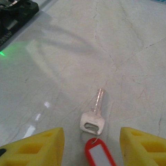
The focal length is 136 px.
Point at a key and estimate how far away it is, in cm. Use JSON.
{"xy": [93, 121], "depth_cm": 13.8}
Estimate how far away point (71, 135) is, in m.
0.131
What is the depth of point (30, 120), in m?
0.136
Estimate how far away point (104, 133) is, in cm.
13.4
